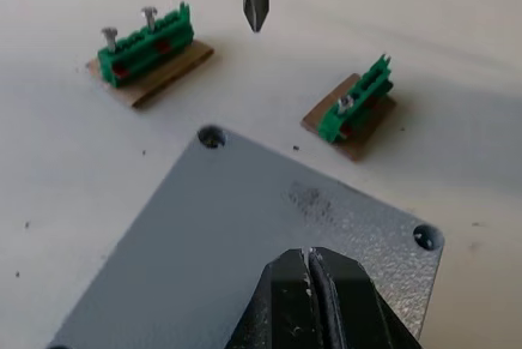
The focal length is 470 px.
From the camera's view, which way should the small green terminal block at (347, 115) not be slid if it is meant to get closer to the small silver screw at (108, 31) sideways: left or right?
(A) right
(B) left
A

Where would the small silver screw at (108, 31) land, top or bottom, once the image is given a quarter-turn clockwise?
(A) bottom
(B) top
B

